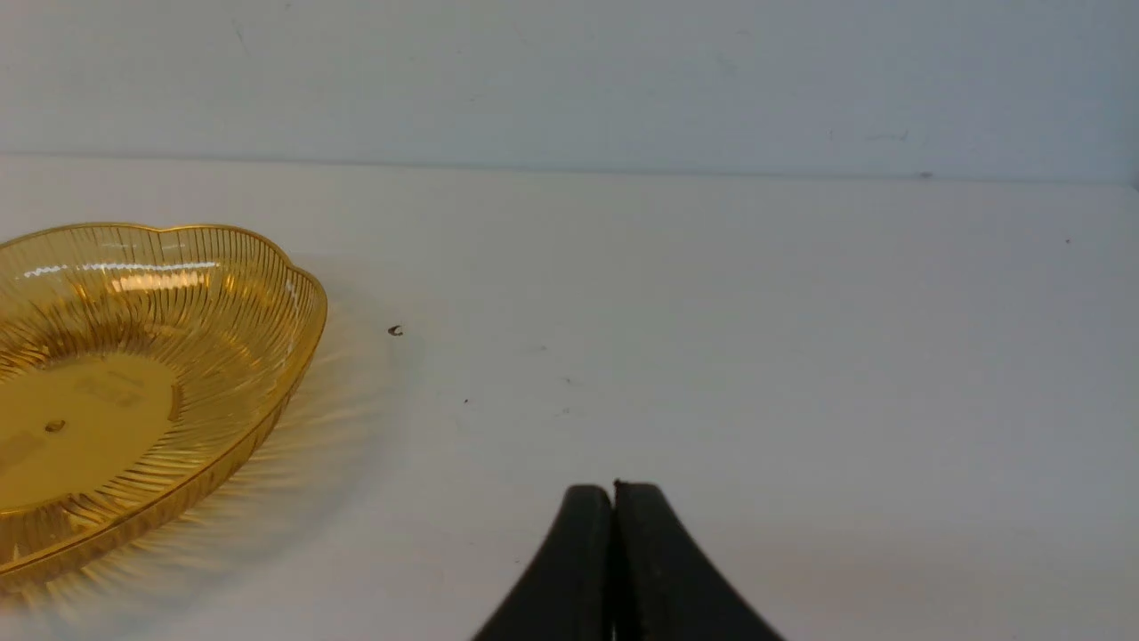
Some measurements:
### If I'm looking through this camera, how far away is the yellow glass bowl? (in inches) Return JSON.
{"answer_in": 15.4}

